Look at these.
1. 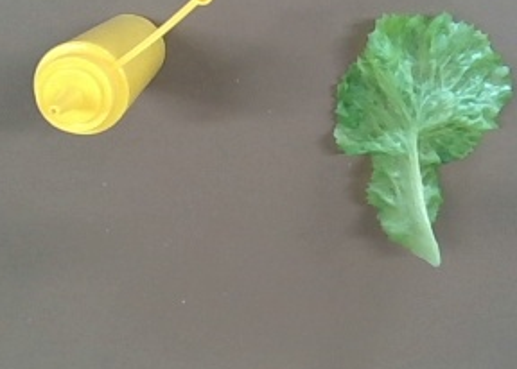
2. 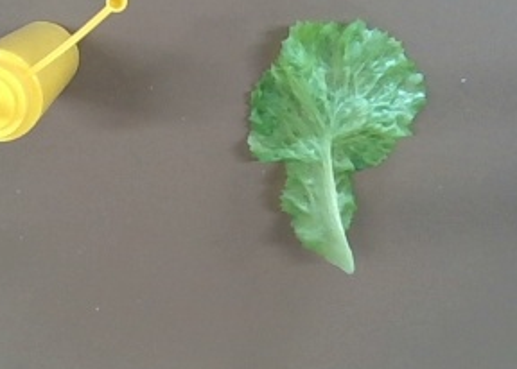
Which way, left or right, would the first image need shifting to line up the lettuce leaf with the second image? Left.
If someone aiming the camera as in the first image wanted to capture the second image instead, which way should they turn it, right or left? Right.
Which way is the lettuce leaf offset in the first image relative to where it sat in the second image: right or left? Right.
